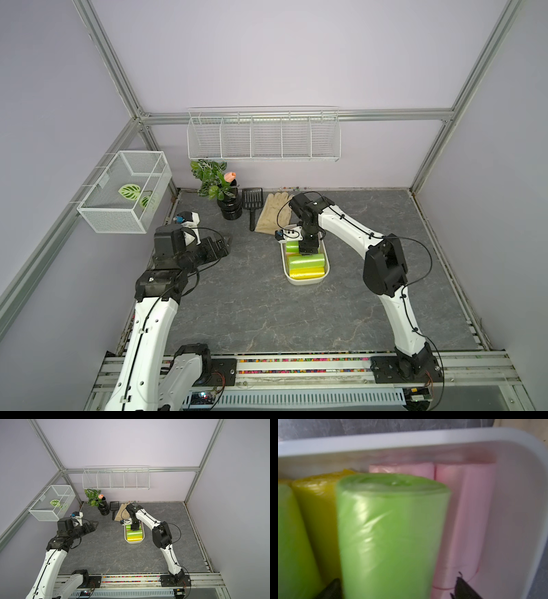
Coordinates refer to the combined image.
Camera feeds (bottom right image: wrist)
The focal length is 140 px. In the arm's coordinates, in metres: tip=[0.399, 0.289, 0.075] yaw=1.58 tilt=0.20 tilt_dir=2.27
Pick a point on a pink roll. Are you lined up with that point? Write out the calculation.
Pink roll: at (465, 527)
Where the gripper would land: (388, 539)
Error right in the image: about 0.050 m
Error up in the image: about 0.036 m
Image right, in the arm's axes = (cos(yaw), sin(yaw)) = (cos(1.58), sin(1.58)) = (-0.009, 1.000)
Image up, in the arm's axes = (-sin(yaw), cos(yaw)) = (-1.000, -0.009)
Move = error right * image right + error up * image up = 0.050 * (-0.009, 1.000) + 0.036 * (-1.000, -0.009) = (-0.036, 0.050) m
Target = tip + move = (0.399, 0.289) + (-0.036, 0.050) = (0.363, 0.339) m
Distance to move = sqrt((-0.036)^2 + 0.050^2) = 0.062 m
Lined up (within 0.02 m)? 0.062 >= 0.02, so no
